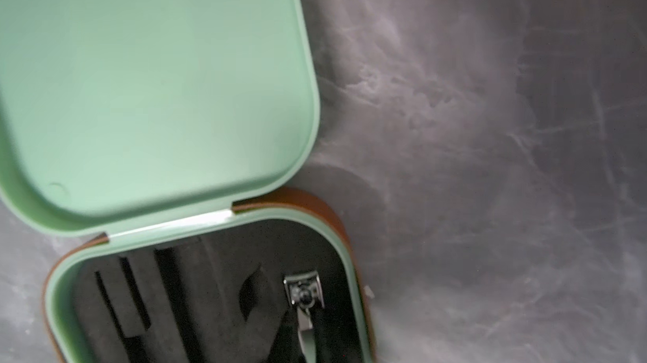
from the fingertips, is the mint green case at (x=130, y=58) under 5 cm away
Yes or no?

no

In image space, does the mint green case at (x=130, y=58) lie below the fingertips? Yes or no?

no

